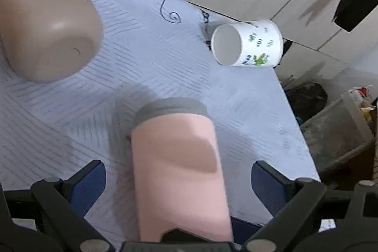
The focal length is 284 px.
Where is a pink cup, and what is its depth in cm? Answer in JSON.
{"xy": [180, 168], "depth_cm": 16.8}
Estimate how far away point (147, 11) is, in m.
0.330
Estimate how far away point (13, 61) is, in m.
0.171
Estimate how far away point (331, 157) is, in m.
0.953
